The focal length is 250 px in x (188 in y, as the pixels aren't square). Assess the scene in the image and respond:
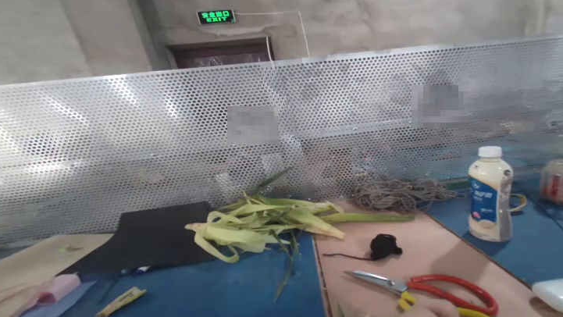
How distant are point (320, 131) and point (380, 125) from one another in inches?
6.27

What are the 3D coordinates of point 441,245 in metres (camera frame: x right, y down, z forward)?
(0.287, 0.207, 0.409)

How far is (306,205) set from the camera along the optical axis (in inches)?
23.70

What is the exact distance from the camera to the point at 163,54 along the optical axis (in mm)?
2341

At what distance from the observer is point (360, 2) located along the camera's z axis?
209.1 cm

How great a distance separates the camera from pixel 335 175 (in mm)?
674

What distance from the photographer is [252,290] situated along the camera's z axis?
0.394 m

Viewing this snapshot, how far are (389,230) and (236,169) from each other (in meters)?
0.416

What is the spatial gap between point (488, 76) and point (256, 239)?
0.761m

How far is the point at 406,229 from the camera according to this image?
0.479 metres

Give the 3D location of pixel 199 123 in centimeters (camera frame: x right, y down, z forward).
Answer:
(-19.4, -11.5, 63.3)

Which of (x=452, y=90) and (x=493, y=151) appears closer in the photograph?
(x=493, y=151)

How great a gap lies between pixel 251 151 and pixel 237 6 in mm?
2347

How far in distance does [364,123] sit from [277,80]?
0.844 feet

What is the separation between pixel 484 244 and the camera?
15.15 inches

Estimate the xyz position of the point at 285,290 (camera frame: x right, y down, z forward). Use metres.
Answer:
(0.009, 0.263, 0.378)

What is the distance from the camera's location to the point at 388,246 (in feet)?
1.337

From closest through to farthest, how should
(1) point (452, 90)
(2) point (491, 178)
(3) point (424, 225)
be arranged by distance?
(2) point (491, 178)
(3) point (424, 225)
(1) point (452, 90)

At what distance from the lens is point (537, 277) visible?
296 mm

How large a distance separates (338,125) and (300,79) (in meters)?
0.173

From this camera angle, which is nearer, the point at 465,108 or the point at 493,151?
the point at 493,151

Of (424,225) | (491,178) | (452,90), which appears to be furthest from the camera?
(452,90)

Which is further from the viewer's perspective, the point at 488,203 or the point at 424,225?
the point at 424,225
